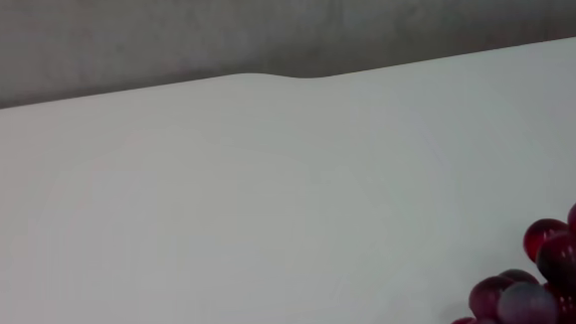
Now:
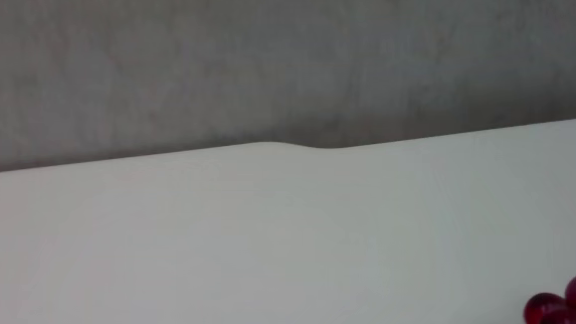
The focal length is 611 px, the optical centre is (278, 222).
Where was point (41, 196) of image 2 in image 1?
[6, 140]
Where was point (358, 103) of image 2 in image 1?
[341, 27]
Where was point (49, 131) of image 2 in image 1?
[10, 69]
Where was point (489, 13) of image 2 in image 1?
out of view
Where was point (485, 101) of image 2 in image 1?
[476, 20]
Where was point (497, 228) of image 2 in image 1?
[489, 156]
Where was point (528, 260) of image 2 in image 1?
[522, 187]
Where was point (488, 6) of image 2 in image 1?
out of view
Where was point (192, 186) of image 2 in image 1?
[166, 124]
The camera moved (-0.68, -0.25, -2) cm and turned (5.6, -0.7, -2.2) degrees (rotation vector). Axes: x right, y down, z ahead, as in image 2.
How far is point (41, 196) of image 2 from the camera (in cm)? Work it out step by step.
Same point in image 1: (6, 140)
Lens distortion: small
Without the rotation = (6, 140) rotated by (-5.6, 0.7, 2.2) degrees = (19, 190)
Disparity in x = 19 - 41 = -22 px
Pixels from centre = 19 - 278 = -259 px
Depth = (focal length · move right - pixels from centre · move ahead) / disparity = (611 · (-0.68) - (-259) · (-2)) / (-22) = (-415.48 - 518) / (-22) = -933.48 / (-22) = 42.4 cm
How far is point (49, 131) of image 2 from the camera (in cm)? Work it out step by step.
Same point in image 1: (10, 69)
Lens distortion: small
Without the rotation = (10, 69) rotated by (-5.6, 0.7, 2.2) degrees = (29, 122)
Disparity in x = 29 - 49 = -20 px
Pixels from centre = 29 - 278 = -249 px
Depth = (focal length · move right - pixels from centre · move ahead) / disparity = (611 · (-0.68) - (-249) · (-2)) / (-20) = (-415.48 - 498) / (-20) = -913.48 / (-20) = 45.7 cm
